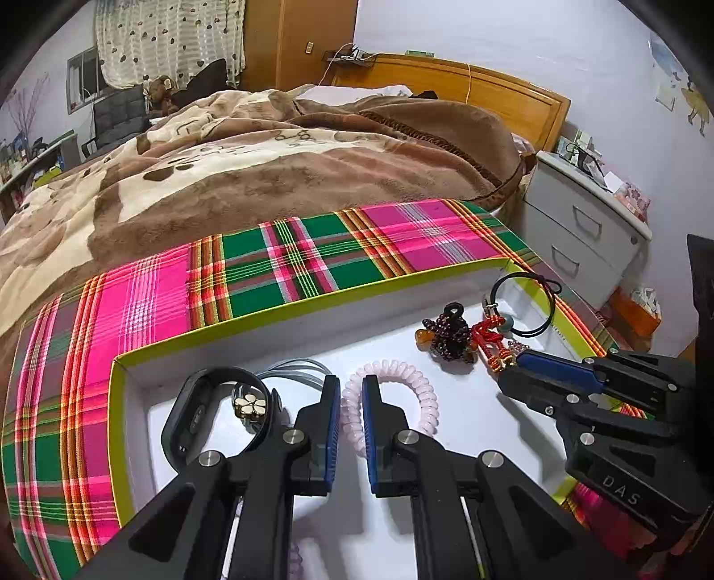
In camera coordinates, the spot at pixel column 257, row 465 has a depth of 65 millimetres.
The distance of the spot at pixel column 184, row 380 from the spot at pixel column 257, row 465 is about 93 millimetres.
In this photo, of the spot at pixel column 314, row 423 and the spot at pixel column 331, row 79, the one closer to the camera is the spot at pixel column 314, row 423.
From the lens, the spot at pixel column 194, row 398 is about 113 millimetres away.
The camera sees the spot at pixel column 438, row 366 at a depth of 158 millimetres.
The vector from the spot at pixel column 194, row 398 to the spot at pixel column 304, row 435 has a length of 71 millimetres.
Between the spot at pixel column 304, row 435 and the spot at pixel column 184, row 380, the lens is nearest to the spot at pixel column 304, row 435.
